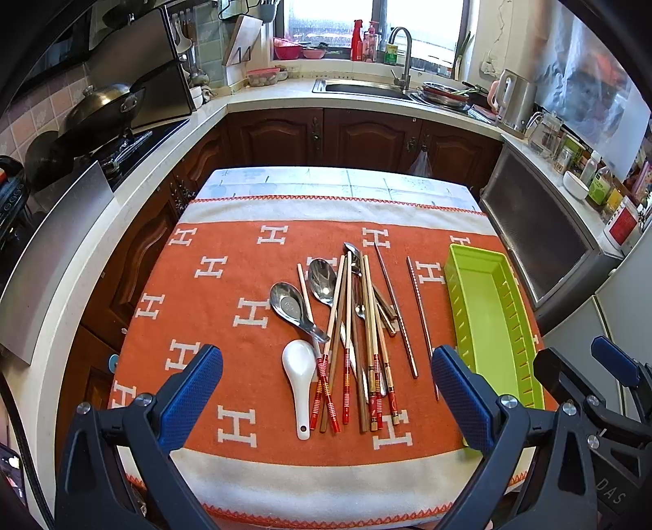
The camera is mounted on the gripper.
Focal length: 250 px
proximity winner the spot at pixel column 265, row 74 vs the spot at pixel column 306, row 433 = The spot at pixel column 306, row 433
the spot at pixel column 231, row 121 vs the spot at pixel column 153, row 214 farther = The spot at pixel column 231, row 121
the spot at pixel column 208, row 157 camera range = 67.0 cm
range to the spot at pixel column 398, row 118 = 74.2 cm
